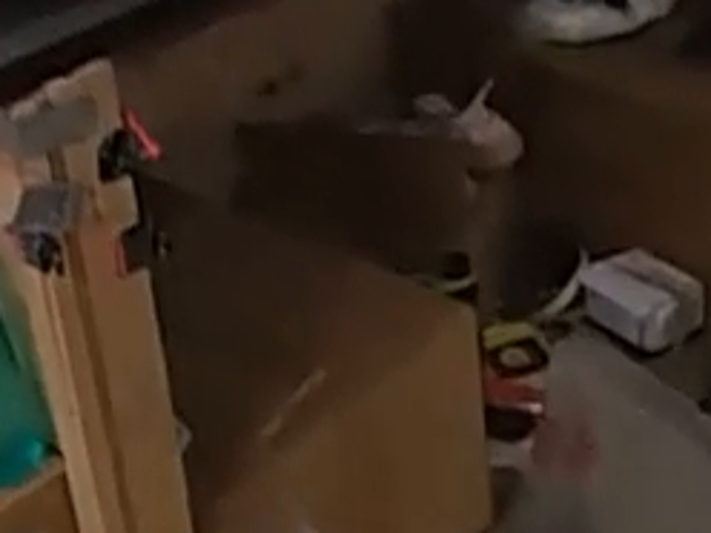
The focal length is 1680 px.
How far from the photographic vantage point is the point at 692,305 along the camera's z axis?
6.536ft

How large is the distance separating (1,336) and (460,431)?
612 millimetres

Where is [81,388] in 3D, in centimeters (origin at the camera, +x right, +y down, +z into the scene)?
(-20.0, 8.9, 124.3)

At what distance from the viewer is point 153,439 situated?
50.11 inches

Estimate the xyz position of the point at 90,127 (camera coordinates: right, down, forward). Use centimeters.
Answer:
(-17.5, -9.2, 112.4)

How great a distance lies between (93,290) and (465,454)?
644 mm

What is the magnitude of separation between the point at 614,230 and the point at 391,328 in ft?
1.43

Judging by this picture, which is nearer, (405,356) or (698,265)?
(405,356)

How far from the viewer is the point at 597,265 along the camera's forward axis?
2042 mm

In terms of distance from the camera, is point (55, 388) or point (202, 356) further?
point (202, 356)

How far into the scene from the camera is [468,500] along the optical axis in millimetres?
1741

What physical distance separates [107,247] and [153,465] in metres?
0.20

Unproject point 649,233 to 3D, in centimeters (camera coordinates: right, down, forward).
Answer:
(35.3, -4.0, 201.0)

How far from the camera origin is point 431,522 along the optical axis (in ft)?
5.79

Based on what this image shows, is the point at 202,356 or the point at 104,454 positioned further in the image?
the point at 202,356

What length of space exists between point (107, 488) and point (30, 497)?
0.08 m

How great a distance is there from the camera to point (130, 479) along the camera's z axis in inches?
50.76

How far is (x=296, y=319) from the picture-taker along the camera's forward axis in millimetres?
1808

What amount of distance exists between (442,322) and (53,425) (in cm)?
52.8

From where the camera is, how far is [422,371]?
171.4cm

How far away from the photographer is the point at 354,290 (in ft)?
5.68

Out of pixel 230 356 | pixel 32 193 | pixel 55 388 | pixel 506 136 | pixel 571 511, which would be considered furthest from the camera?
pixel 506 136

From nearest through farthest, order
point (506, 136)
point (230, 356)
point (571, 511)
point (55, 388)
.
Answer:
point (55, 388) → point (571, 511) → point (230, 356) → point (506, 136)
